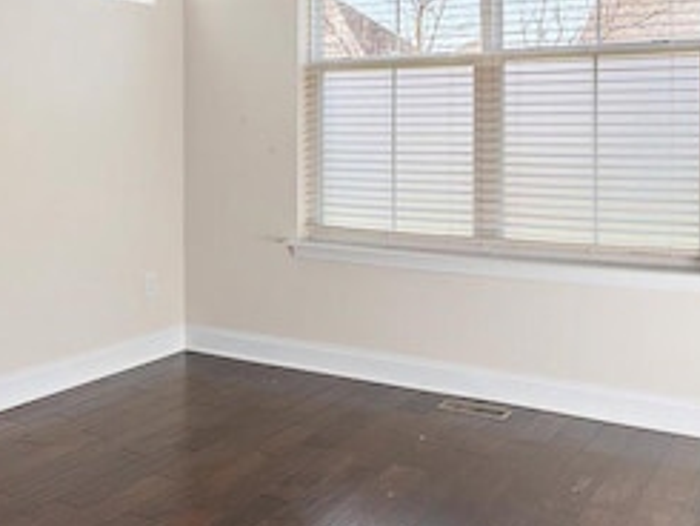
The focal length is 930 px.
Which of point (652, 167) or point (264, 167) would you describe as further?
point (264, 167)

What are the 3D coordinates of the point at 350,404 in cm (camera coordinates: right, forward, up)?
(-2, 434, -62)

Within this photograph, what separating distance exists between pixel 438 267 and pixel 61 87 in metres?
1.97

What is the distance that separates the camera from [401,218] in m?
4.69

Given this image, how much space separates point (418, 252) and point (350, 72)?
968mm

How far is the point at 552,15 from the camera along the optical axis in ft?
13.8

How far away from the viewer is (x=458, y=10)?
4.39m

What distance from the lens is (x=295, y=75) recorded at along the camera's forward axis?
477 centimetres

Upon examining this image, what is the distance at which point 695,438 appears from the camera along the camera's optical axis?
161 inches

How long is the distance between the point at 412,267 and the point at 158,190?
1429 mm

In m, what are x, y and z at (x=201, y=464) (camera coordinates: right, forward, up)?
(-0.56, 3.50, -0.73)

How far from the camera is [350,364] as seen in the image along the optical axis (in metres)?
4.80

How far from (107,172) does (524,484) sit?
2407 millimetres

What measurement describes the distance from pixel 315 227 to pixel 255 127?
0.62m

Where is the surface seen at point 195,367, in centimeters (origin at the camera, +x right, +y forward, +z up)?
(-82, 487, -53)

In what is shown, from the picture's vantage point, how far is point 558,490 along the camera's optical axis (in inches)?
136

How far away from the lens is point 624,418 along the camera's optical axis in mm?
4248

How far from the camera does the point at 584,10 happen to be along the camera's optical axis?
413 cm

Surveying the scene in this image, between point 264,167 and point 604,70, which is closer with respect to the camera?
point 604,70

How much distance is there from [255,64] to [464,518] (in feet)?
8.65

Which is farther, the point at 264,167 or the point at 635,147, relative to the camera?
the point at 264,167
